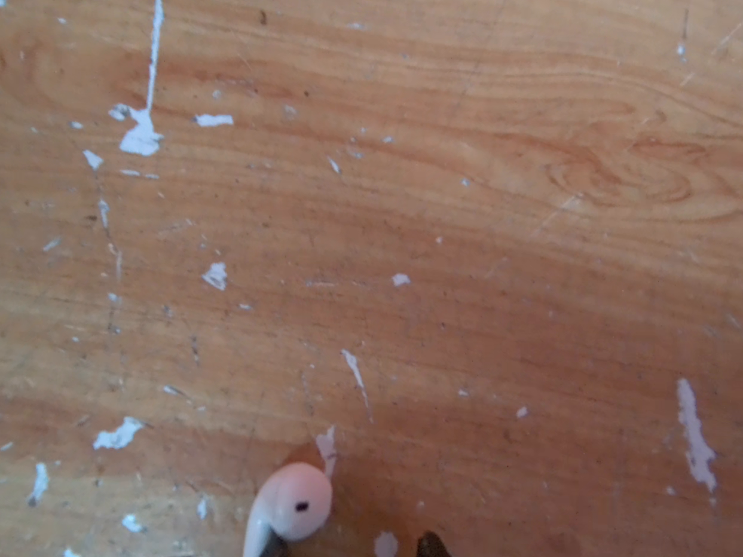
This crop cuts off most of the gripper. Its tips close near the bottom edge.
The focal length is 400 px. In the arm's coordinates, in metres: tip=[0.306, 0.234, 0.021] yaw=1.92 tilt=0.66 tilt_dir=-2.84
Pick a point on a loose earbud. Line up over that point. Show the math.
Loose earbud: pixel (297, 501)
Spot straight below the gripper: (349, 546)
Offset right in the picture ~ -0.013 m
Offset up in the picture ~ 0.011 m
Picture right, in the arm's axes = (cos(yaw), sin(yaw)) = (cos(1.92), sin(1.92)) = (-0.342, 0.940)
Picture up, in the arm's axes = (-sin(yaw), cos(yaw)) = (-0.940, -0.342)
Move = offset right * picture right + offset up * picture up = -0.013 * (-0.342, 0.940) + 0.011 * (-0.940, -0.342) = (-0.006, -0.016) m
New position = tip + move = (0.306, 0.234) + (-0.006, -0.016) = (0.300, 0.218) m
Distance to move = sqrt((-0.006)**2 + (-0.016)**2) = 0.017 m
Lined up already (within 0.02 m)? 0.017 < 0.02, so yes
